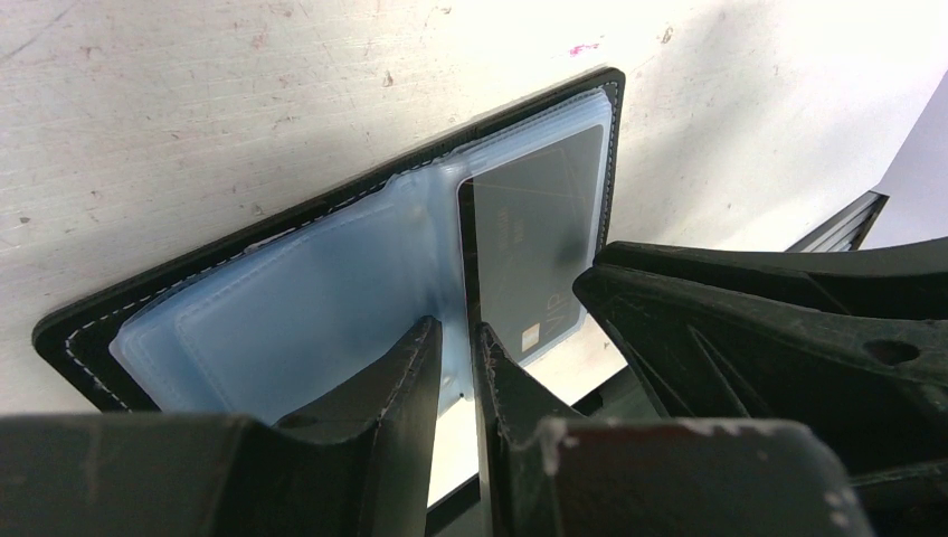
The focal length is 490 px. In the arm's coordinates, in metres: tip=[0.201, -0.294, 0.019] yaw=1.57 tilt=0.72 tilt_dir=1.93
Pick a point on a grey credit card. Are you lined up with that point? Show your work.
Grey credit card: at (528, 200)
Going straight down, the gripper lands at: (452, 327)
Offset right in the picture ≈ 0.029 m
Offset up in the picture ≈ 0.034 m
Picture right, in the arm's axes = (cos(yaw), sin(yaw)) = (cos(1.57), sin(1.57)) = (0.001, 1.000)
Picture up, in the arm's axes = (-sin(yaw), cos(yaw)) = (-1.000, 0.001)
Move = offset right · picture right + offset up · picture up = 0.029 · (0.001, 1.000) + 0.034 · (-1.000, 0.001) = (-0.034, 0.029) m
Target = tip + move = (0.201, -0.294) + (-0.034, 0.029) = (0.167, -0.265) m
Distance to move = √((-0.034)² + 0.029²) = 0.045 m
Lined up (within 0.02 m)? 0.045 ≥ 0.02, so no
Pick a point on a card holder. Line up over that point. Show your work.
Card holder: at (242, 329)
Going straight down, the gripper lands at: (452, 327)
Offset right in the picture ≈ -0.055 m
Offset up in the picture ≈ 0.031 m
Picture right, in the arm's axes = (cos(yaw), sin(yaw)) = (cos(1.57), sin(1.57)) = (0.001, 1.000)
Picture up, in the arm's axes = (-sin(yaw), cos(yaw)) = (-1.000, 0.001)
Move = offset right · picture right + offset up · picture up = -0.055 · (0.001, 1.000) + 0.031 · (-1.000, 0.001) = (-0.031, -0.055) m
Target = tip + move = (0.201, -0.294) + (-0.031, -0.055) = (0.170, -0.349) m
Distance to move = √((-0.031)² + (-0.055)²) = 0.063 m
Lined up before moving (within 0.02 m)? 0.063 ≥ 0.02, so no
